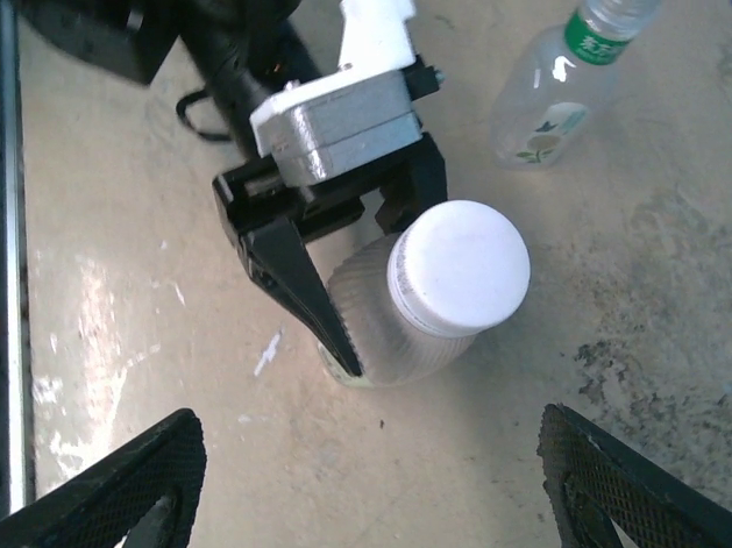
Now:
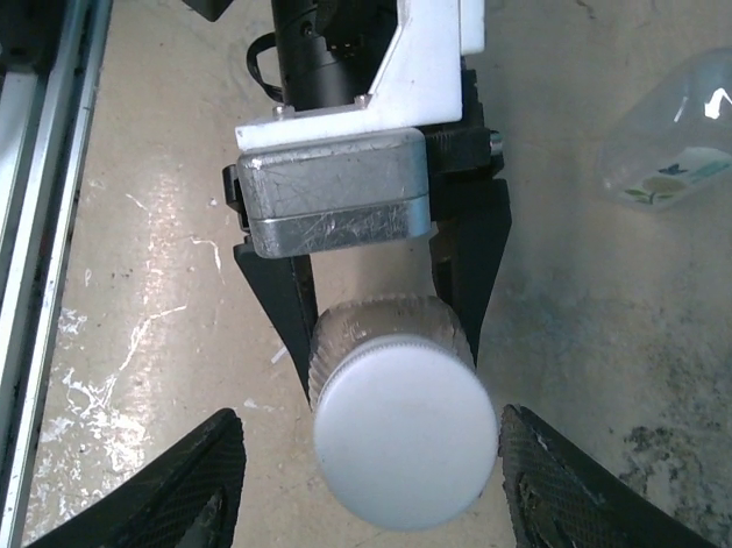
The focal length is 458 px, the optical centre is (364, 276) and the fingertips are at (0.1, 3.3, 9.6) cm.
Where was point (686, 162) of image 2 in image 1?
[553, 118]
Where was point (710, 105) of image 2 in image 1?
[556, 70]
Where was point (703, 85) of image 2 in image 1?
[547, 57]
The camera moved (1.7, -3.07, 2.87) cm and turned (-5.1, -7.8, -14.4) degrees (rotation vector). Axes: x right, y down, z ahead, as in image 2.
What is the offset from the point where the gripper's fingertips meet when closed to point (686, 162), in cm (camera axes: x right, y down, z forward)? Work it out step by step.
Match in image 1: (553, 118)
Lens distortion: small
Corrected for the turn = (553, 118) rotated by (5.1, 7.8, 14.4) degrees = (682, 124)
Disparity in y = 124 − 162 = -38 px
Pixels from centre = 124 − 276 = -152 px
Depth = (focal length × move down − pixels from centre × move ahead) ÷ disparity = (458 × (-3.07) − (-152) × 2.87) ÷ (-38) = (-1406.06 − (-436.24)) ÷ (-38) = -969.82 ÷ (-38) = 25.5 cm
Right of the camera ≈ 18.2 cm
Down from the camera ≈ -6.5 cm
From the fingertips = (right, down, depth) − fingertips = (18.2, -6.5, 25.5) − (0.1, 3.3, 9.6) = (18.1, -9.8, 15.9) cm
Between the fingers? no
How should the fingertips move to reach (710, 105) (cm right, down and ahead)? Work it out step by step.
Match in image 1: (556, 70)
Lens distortion: small
Corrected for the turn = (556, 70) rotated by (5.1, 7.8, 14.4) degrees = (702, 71)
Disparity in y = 71 − 105 = -34 px
Pixels from centre = 71 − 276 = -205 px
Depth = (focal length × move down − pixels from centre × move ahead) ÷ disparity = (458 × (-3.07) − (-205) × 2.87) ÷ (-34) = (-1406.06 − (-588.35)) ÷ (-34) = -817.71 ÷ (-34) = 24.1 cm
Right of the camera ≈ 18.5 cm
Down from the camera ≈ -9.2 cm
From the fingertips = (right, down, depth) − fingertips = (18.5, -9.2, 24.1) − (0.1, 3.3, 9.6) = (18.4, -12.5, 14.5) cm
Between the fingers? no
